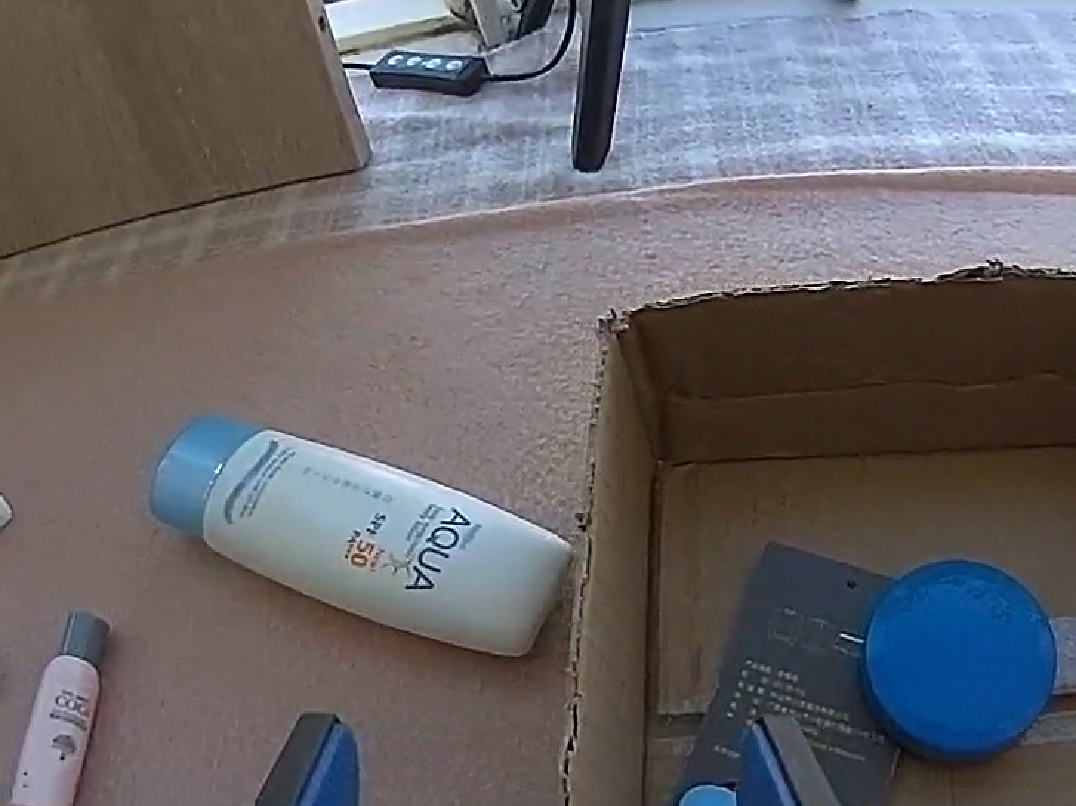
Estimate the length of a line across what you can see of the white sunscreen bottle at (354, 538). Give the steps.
Actual span ≈ 4.5 cm
Edge pixels: (329, 605), (383, 462)
Apparent span = √((383 − 329)² + (605 − 462)²) = 153 px
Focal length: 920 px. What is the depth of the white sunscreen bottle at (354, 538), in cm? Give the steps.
Depth = focal length × actual span ÷ apparent span = 920 × 4.5 ÷ 153 = 27.1 cm
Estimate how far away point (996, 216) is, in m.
0.301
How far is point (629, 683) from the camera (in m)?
0.213
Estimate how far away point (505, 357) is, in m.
0.314
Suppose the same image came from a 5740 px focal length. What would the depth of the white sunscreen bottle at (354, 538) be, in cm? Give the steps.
Depth = focal length × actual span ÷ apparent span = 5740 × 4.5 ÷ 153 = 168.8 cm
